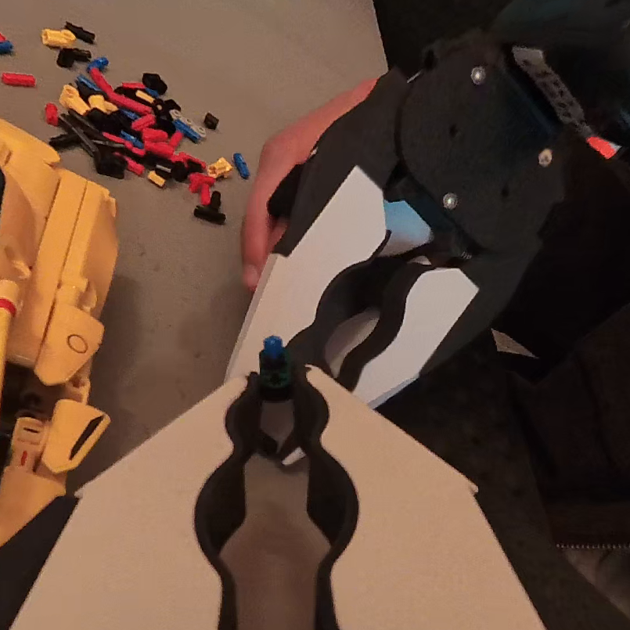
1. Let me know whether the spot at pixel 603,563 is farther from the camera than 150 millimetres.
yes
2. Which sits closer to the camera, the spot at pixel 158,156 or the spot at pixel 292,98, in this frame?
the spot at pixel 158,156
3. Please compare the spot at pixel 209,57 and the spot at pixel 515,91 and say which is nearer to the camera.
the spot at pixel 515,91
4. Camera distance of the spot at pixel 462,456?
292 millimetres
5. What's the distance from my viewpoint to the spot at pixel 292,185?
248 millimetres
